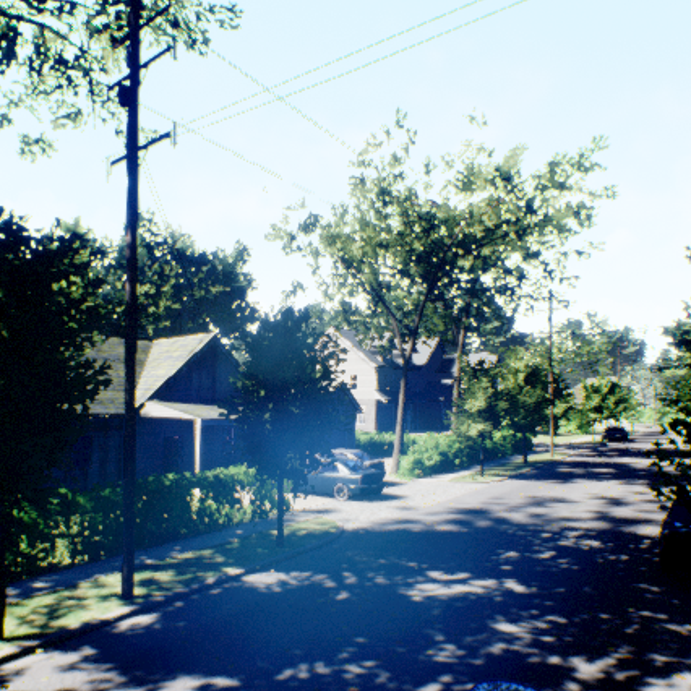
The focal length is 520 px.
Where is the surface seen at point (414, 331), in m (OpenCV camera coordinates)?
(3.62, -0.60, 29.13)

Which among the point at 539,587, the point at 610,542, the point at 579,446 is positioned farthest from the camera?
the point at 579,446

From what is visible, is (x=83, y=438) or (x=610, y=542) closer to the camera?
(x=610, y=542)

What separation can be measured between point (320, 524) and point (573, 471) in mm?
21042

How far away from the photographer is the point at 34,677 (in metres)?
6.69

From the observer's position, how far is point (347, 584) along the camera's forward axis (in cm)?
1094

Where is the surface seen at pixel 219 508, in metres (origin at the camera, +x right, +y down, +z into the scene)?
(-3.84, 4.98, 15.06)

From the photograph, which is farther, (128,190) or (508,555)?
(508,555)

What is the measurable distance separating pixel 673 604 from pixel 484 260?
19.9m

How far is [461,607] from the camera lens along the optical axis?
9.85 m

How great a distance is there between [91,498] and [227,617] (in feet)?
16.5

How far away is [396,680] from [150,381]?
22014mm

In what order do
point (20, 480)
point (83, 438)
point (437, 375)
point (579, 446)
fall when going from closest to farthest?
point (20, 480) → point (83, 438) → point (579, 446) → point (437, 375)

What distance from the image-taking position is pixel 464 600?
10.2 m

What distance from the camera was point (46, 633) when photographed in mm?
7815

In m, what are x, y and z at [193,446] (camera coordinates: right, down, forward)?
(-8.30, 5.58, 27.11)

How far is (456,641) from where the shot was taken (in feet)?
27.5

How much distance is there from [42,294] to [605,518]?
18589 millimetres

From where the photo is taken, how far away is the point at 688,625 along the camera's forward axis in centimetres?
951

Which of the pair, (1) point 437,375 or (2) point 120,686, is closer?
(2) point 120,686

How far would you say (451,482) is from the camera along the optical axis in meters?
25.8

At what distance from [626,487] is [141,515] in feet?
74.1

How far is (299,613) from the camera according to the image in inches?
365
